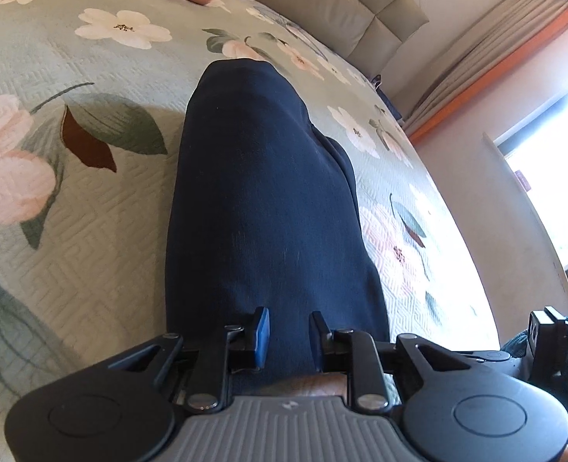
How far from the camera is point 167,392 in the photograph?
0.065 m

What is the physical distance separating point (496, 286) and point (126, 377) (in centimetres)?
185.4

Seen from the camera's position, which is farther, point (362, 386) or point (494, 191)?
point (494, 191)

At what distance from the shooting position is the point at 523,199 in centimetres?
128.0

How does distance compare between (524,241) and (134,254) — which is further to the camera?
(524,241)

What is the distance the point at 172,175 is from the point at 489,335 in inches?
33.99

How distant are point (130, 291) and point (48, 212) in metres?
0.089

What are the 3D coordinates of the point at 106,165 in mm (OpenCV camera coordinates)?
(-152, -58, 211)

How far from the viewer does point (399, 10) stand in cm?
116.6

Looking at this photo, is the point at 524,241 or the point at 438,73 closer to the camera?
the point at 524,241

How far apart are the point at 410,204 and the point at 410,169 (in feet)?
0.895

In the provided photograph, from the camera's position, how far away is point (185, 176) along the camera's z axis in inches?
6.85

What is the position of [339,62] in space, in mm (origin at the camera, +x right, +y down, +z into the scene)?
(265, -813, 1207)

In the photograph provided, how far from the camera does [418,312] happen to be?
0.409m

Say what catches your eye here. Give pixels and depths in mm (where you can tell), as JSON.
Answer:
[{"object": "navy blue garment", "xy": [259, 204]}, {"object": "floral bedspread", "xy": [78, 243], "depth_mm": 165}, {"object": "beige headboard", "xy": [329, 2], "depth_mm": 1086}, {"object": "bright window", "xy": [562, 172]}]

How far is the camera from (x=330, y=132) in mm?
564

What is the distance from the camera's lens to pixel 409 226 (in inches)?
22.51

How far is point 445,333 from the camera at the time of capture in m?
0.442
